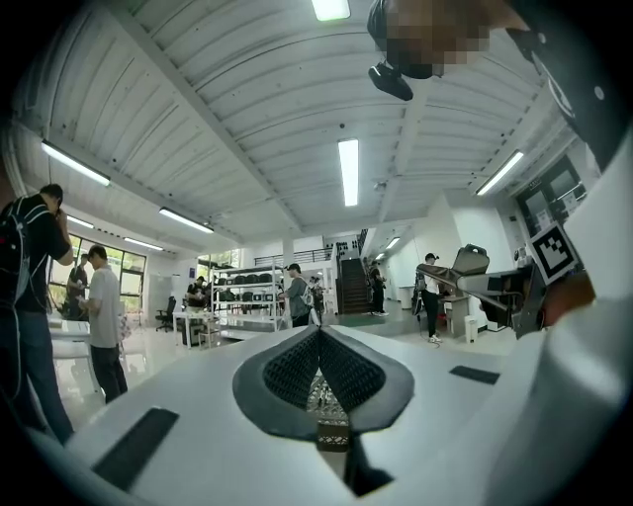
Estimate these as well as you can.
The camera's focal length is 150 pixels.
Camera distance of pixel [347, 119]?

130.3 cm

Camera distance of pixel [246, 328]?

389.4 cm

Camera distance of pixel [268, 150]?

164.7 cm

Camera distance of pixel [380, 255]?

505.7 cm

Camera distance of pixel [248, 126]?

127.1 cm

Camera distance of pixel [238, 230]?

378.0 cm

